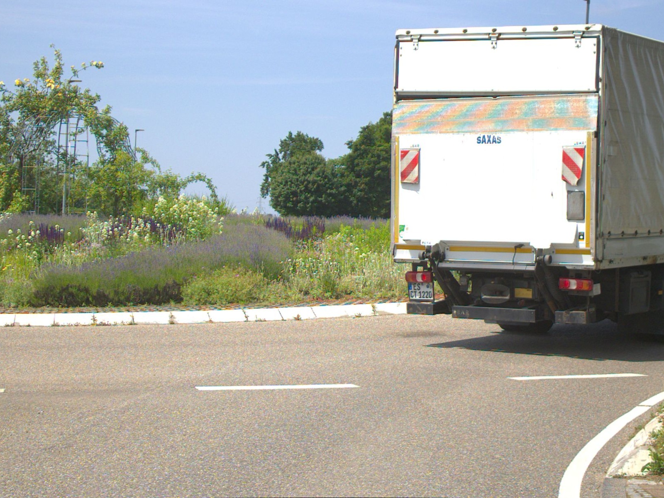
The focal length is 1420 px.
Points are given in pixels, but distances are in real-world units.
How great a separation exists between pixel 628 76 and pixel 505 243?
7.20 ft

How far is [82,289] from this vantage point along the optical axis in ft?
64.5

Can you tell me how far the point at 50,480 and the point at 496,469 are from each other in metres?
2.75

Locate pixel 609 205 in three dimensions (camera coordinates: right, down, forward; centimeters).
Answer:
(290, -45, 1485)

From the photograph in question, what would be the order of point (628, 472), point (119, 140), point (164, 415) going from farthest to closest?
1. point (119, 140)
2. point (164, 415)
3. point (628, 472)

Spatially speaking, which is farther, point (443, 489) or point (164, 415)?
point (164, 415)

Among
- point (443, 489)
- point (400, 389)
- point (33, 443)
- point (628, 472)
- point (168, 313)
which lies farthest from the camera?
point (168, 313)

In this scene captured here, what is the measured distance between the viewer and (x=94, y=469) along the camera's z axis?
28.1ft

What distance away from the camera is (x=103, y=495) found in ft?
25.3

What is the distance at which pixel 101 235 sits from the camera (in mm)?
23364

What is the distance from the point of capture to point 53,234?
22356 mm

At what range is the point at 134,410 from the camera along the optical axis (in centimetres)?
1113

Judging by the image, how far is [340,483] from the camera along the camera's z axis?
828 centimetres

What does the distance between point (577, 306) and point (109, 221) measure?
1025 cm

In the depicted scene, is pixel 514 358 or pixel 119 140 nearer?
pixel 514 358

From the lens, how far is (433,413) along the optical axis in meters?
11.4

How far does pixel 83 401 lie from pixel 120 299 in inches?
324

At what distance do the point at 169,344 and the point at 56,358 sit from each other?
1.89m

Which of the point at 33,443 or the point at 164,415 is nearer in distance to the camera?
the point at 33,443

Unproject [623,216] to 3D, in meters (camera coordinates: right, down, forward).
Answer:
(3.12, -0.35, 15.23)

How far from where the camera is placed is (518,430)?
1062 centimetres

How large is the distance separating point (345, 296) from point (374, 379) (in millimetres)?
7630

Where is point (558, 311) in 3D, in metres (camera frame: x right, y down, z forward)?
(2.47, 0.68, 15.50)
